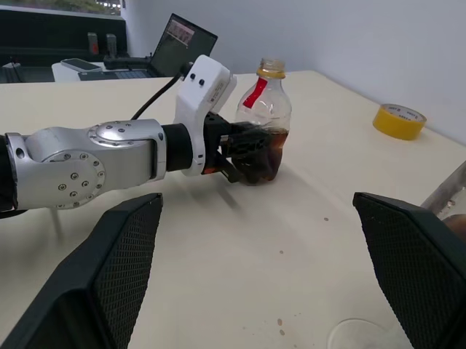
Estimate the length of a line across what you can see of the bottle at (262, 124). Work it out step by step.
Physical size ≈ 14.3 cm
Opposite edges: (255, 183), (270, 60)
Size in pixels = √((270 - 255)² + (183 - 60)²) = 124 px
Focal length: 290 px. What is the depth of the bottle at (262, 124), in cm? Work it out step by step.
Distance from the camera = focal length × physical size / size in pixels = 290 × 14.3 / 124 = 33.4 cm
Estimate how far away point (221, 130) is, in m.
0.288
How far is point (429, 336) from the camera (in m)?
0.066
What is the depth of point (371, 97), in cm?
70.9
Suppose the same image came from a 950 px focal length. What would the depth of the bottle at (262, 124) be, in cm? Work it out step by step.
Distance from the camera = focal length × physical size / size in pixels = 950 × 14.3 / 124 = 109.6 cm
